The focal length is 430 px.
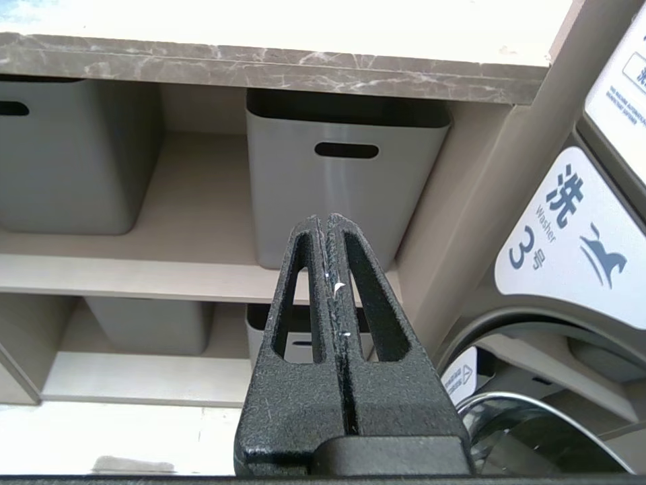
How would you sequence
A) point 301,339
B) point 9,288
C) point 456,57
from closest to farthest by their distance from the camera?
1. point 456,57
2. point 9,288
3. point 301,339

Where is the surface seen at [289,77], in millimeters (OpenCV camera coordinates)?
(-30, -142, 374)

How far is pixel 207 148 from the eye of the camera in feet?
3.117

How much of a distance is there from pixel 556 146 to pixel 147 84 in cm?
69.5

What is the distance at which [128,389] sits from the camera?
3.195 ft

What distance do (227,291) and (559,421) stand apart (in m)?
0.491

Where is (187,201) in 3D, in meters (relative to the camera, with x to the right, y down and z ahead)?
(-0.265, -0.081, 0.829)

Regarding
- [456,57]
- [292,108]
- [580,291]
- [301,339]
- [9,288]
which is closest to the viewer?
[580,291]

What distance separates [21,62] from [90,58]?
0.059 meters

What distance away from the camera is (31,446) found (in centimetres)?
89.5

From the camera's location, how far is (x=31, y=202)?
0.662 meters

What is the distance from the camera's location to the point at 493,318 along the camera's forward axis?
0.439 meters

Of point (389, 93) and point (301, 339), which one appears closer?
point (389, 93)

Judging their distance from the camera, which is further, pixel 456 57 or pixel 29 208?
pixel 29 208

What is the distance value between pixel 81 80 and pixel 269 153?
252mm

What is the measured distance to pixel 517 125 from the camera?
42.4cm

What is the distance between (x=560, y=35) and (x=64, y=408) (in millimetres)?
1128

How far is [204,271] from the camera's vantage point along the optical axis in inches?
28.27

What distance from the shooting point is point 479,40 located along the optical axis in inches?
15.98

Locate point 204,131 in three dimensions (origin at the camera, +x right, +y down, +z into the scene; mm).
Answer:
(-272, -254, 978)

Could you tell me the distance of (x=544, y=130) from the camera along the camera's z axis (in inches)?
16.61

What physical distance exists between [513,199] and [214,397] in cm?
79.3

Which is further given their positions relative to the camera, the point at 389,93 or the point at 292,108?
the point at 292,108
